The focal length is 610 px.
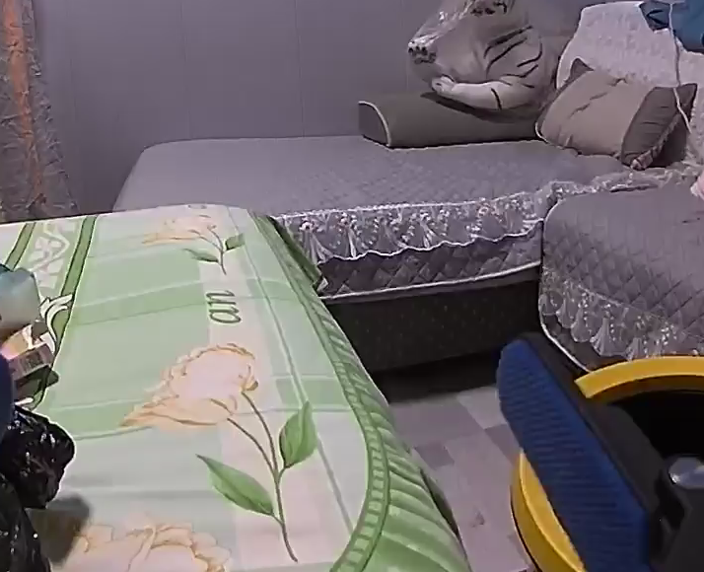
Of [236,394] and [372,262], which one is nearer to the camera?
[236,394]

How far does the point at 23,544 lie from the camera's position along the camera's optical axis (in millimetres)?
204

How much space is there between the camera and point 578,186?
137.1cm

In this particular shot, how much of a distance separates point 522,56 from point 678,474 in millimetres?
2143

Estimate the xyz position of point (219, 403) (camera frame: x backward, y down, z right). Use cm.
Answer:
(-37.2, 7.6, -8.1)

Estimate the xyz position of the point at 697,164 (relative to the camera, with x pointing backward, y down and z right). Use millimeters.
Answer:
(-1478, -288, 982)

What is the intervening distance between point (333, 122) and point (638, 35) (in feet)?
3.725

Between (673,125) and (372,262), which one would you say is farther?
(673,125)

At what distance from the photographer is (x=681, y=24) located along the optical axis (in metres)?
1.548

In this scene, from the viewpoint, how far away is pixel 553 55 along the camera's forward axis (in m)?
2.023

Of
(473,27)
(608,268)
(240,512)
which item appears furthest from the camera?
(473,27)

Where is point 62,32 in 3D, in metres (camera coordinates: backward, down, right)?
(-1.734, -0.837, -0.964)

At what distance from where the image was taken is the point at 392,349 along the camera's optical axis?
1359 mm

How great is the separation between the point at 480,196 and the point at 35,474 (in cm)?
120.2

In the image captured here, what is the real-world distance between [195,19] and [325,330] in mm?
1707

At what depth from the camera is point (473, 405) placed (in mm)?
1343

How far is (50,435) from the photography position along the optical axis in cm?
26.1

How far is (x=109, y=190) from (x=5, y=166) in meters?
0.615

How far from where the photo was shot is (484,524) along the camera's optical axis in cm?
100.3

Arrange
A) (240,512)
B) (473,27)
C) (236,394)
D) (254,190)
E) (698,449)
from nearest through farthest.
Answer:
1. (240,512)
2. (236,394)
3. (698,449)
4. (254,190)
5. (473,27)

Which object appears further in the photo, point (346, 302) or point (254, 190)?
point (254, 190)

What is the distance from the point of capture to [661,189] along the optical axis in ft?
4.283

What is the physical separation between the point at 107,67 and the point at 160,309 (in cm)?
165.4
